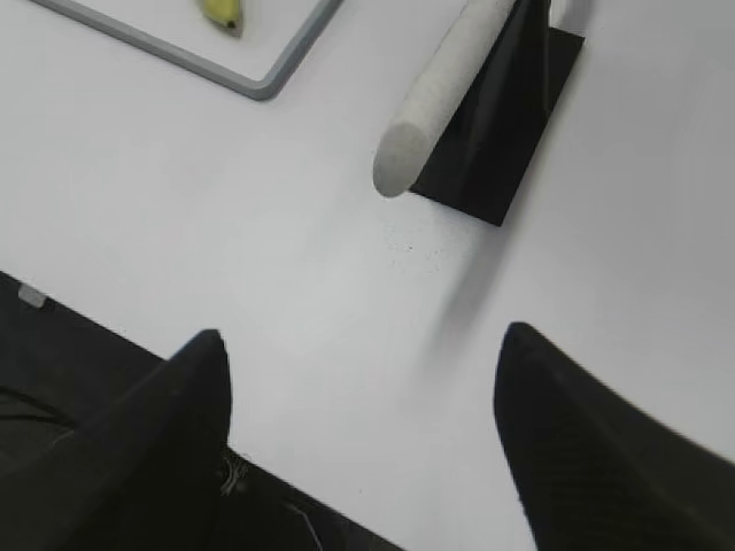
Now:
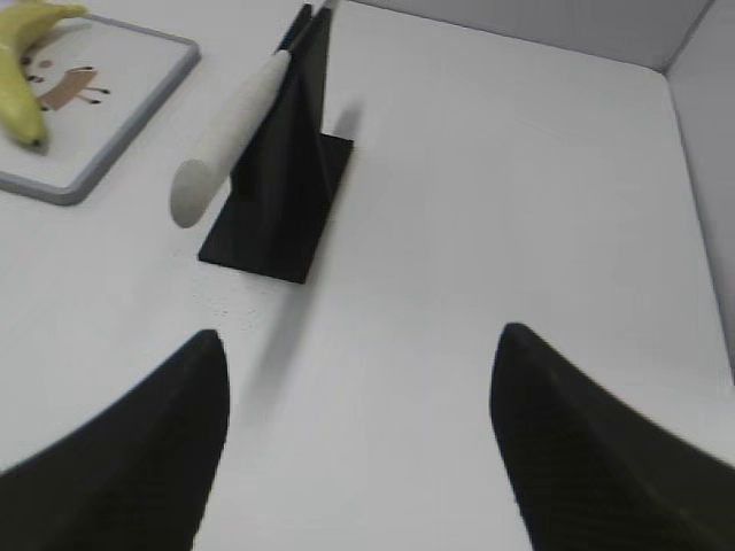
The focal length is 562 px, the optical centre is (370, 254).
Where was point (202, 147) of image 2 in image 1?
[416, 103]
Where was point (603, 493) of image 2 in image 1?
on the gripper
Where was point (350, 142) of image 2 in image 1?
[580, 41]
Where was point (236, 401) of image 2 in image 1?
[414, 350]
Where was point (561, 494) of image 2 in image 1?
on the gripper
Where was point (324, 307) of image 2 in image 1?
[521, 256]
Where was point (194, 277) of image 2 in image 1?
[383, 203]
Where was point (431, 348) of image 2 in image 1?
[645, 328]
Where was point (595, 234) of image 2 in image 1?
out of view
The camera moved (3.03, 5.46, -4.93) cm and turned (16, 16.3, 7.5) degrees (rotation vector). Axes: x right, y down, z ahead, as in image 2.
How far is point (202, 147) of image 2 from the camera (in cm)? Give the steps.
Match in image 1: (416, 103)
Lens distortion: small
Without the rotation = (416, 103) rotated by (-16, -16.3, -7.5) degrees = (245, 269)
Shift in y = 269 - 147 = 122 px
Pixels from centre = 269 - 254 = 15 px
Depth = (focal length * move down - pixels from centre * move ahead) / shift = (562 * 5.46 - 15 * (-4.93)) / 122 = (3068.52 - (-73.95)) / 122 = 3142.47 / 122 = 25.8 cm
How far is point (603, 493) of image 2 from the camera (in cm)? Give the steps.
Match in image 1: it moves with the camera, so can't triangulate
Estimated depth ~ 7.2 cm
